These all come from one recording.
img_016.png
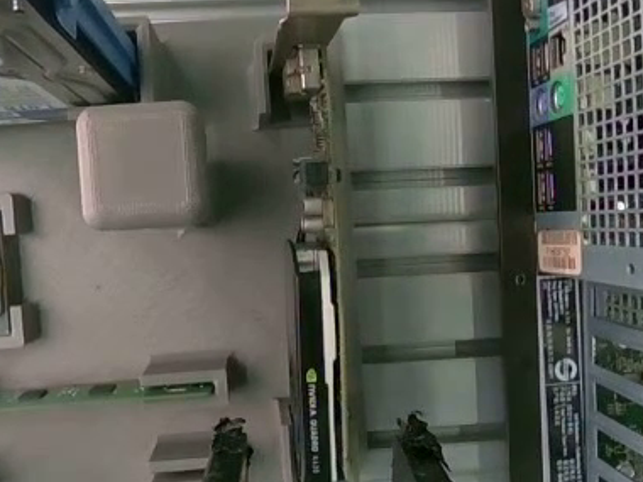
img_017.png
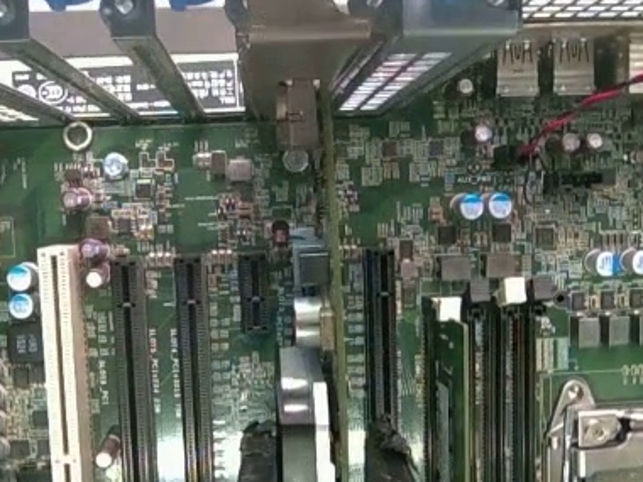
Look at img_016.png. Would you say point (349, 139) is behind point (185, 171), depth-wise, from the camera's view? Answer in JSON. {"result": true}
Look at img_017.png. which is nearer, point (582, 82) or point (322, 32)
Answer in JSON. {"result": "point (322, 32)"}
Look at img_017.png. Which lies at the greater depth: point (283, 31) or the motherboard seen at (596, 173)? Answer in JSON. {"result": "motherboard seen at (596, 173)"}
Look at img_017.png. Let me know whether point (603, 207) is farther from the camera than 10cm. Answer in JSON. {"result": true}
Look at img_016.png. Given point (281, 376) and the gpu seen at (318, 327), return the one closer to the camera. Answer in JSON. {"result": "gpu seen at (318, 327)"}
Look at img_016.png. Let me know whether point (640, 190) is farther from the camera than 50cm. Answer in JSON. {"result": false}
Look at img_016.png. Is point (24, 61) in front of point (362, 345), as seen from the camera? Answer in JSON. {"result": true}
